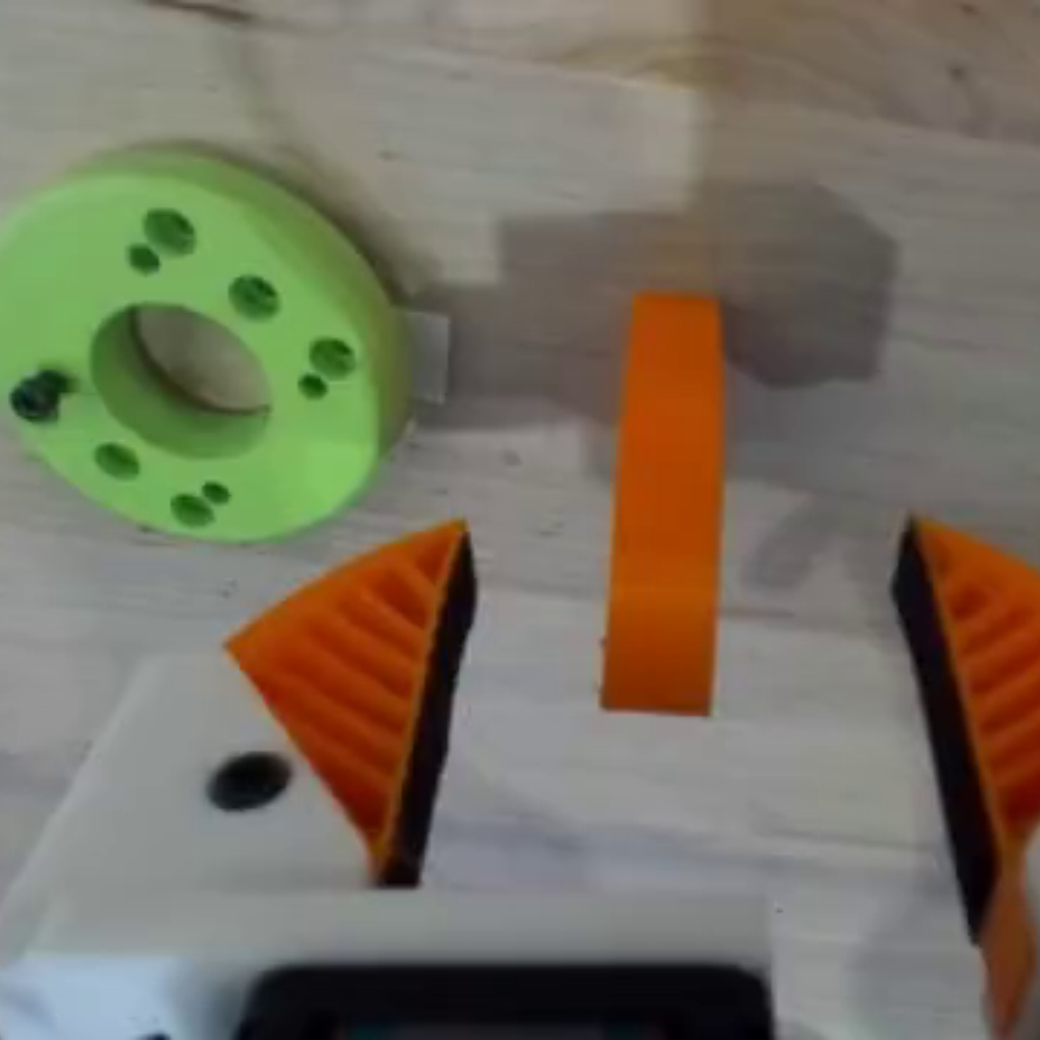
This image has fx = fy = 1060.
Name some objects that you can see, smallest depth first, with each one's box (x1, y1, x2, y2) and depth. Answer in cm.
- orange rectangular block: [601, 295, 725, 716]; 18.3 cm
- black plastic part: [9, 370, 69, 422]; 22.1 cm

